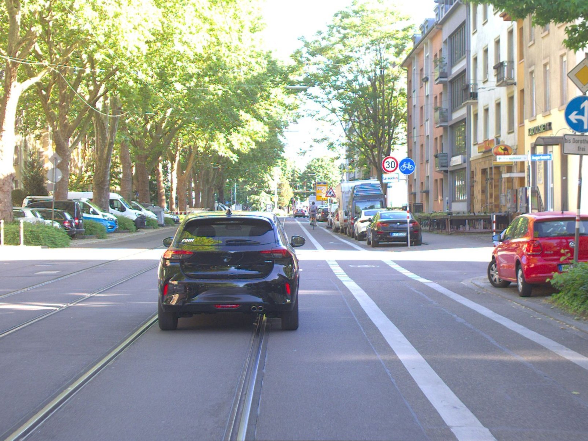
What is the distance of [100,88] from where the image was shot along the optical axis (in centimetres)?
7421

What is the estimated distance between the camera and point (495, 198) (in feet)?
222

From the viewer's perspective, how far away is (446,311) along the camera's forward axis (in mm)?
19221

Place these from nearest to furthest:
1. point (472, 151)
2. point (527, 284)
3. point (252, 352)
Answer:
point (252, 352) < point (527, 284) < point (472, 151)

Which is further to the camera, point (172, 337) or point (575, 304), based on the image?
point (575, 304)

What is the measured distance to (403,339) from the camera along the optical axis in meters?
14.8

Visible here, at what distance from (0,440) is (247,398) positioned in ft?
8.28

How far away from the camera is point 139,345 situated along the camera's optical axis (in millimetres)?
14173

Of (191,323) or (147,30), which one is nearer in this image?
(191,323)

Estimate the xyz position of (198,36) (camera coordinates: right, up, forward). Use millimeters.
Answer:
(-3778, 7234, 49773)

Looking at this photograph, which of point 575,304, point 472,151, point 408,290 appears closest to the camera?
point 575,304

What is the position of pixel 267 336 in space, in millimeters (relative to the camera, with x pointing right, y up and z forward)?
(-324, -1394, 15311)

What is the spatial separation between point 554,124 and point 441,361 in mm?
36181

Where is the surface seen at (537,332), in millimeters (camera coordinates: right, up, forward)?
(3110, -1426, 16063)

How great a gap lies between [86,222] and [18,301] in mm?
38065

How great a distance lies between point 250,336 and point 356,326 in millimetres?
1885

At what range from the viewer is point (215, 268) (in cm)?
1434

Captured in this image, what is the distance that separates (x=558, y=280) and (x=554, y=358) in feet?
26.1

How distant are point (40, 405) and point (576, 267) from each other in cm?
1305

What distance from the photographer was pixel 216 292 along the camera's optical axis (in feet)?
46.7

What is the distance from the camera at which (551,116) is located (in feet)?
158

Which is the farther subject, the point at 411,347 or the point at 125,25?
the point at 125,25

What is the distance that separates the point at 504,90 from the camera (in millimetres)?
64029
